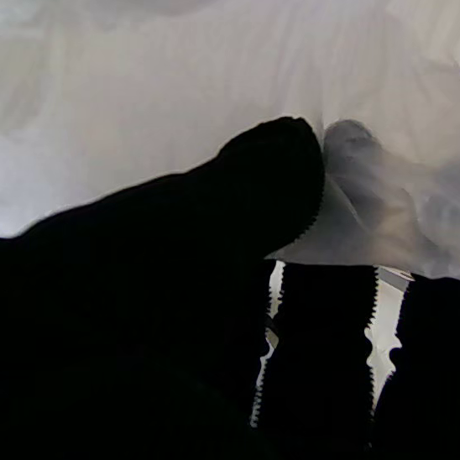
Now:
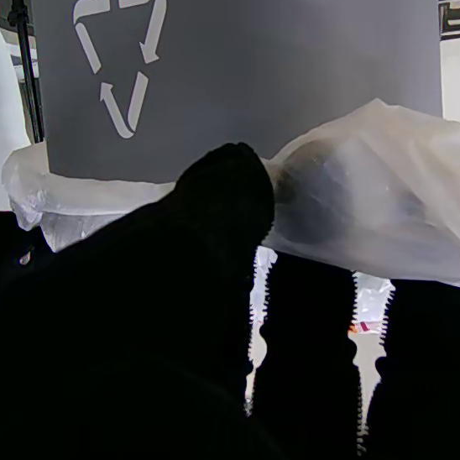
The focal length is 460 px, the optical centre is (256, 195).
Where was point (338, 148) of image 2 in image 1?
moved
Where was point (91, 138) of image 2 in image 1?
out of view
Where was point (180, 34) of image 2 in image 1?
out of view
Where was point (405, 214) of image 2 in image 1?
moved
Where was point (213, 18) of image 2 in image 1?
out of view
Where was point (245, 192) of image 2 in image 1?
on the gripper
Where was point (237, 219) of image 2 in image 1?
on the gripper
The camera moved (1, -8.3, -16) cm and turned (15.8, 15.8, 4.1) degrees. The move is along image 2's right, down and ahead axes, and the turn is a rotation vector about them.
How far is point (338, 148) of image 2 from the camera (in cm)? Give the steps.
Same point in image 1: it moved, so can't triangulate
Depth by eye ≈ 11.8 cm
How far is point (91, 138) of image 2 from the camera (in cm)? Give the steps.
Same point in image 1: out of view, so can't triangulate
Depth by eye ≈ 20.5 cm
